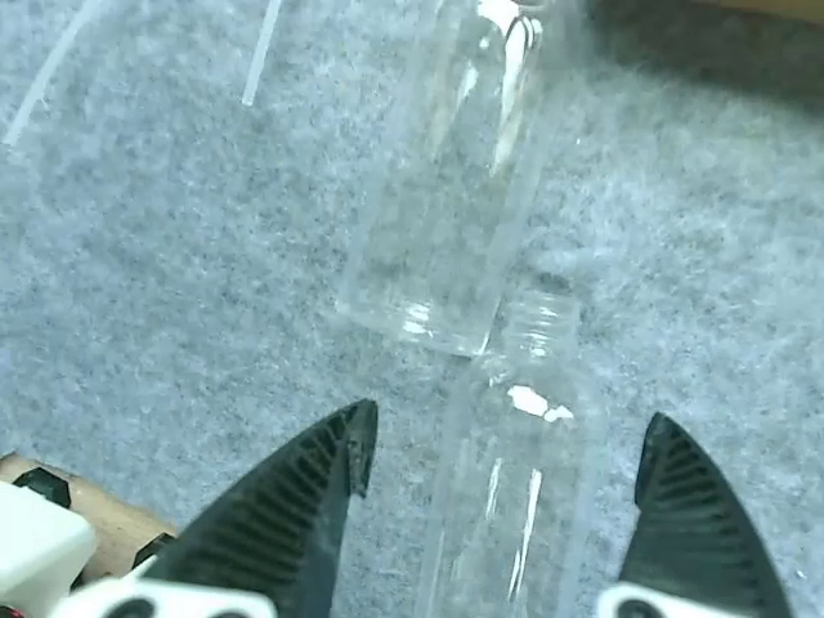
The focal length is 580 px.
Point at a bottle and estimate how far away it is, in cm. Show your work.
Pixel: (519, 466)
Opposite edges: (441, 449), (595, 473)
Size in pixels = √((595 − 441)² + (473 − 449)²) = 156 px
Real size ≈ 4.6 cm
Distance = focal length × real size / size in pixels = 580 × 4.6 / 156 = 17.1 cm
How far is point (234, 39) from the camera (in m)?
0.18
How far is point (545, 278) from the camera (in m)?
0.17
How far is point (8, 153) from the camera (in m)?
0.20
